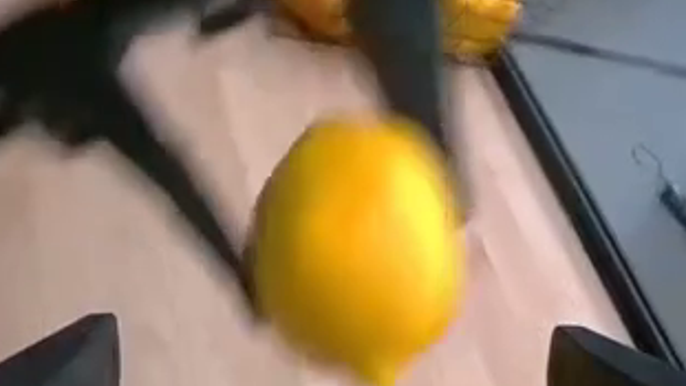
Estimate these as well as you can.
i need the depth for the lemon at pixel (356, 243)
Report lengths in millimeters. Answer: Maybe 149 millimeters.
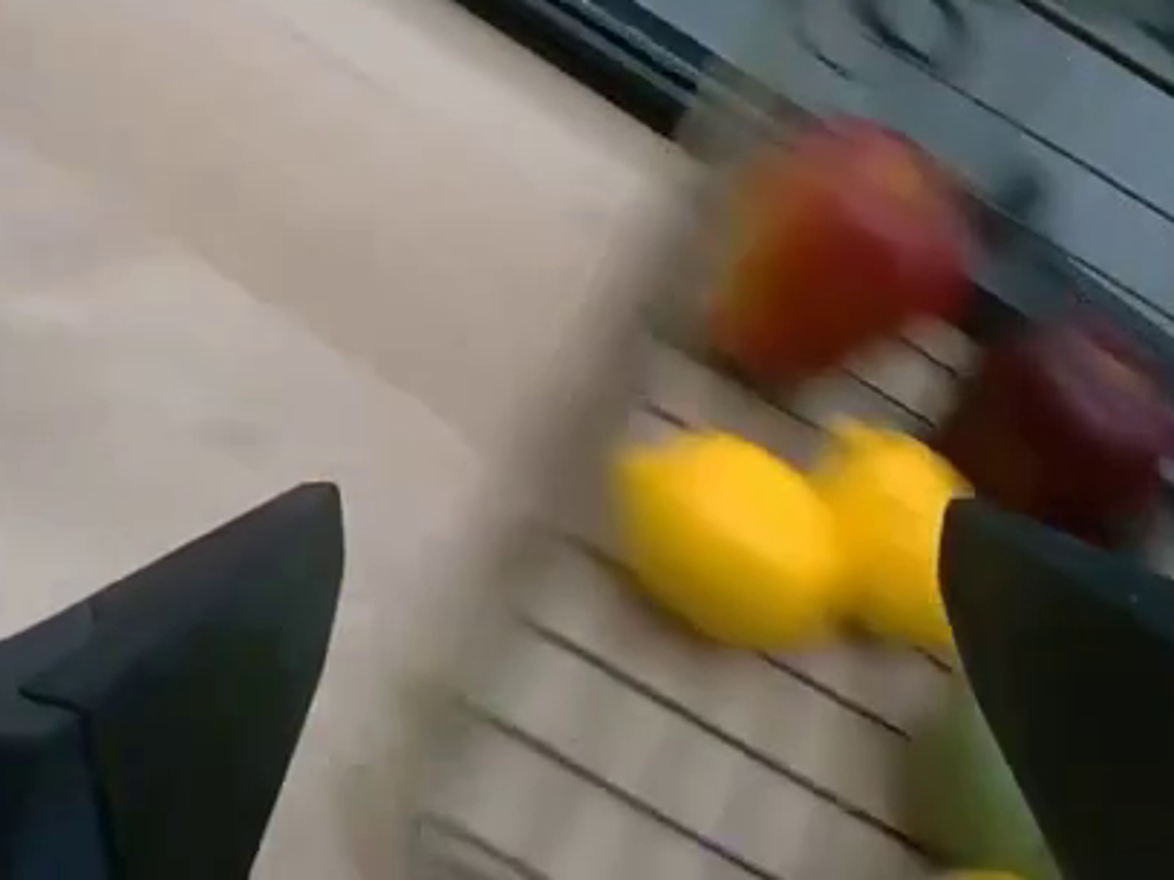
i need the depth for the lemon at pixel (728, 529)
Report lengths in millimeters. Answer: Maybe 257 millimeters.
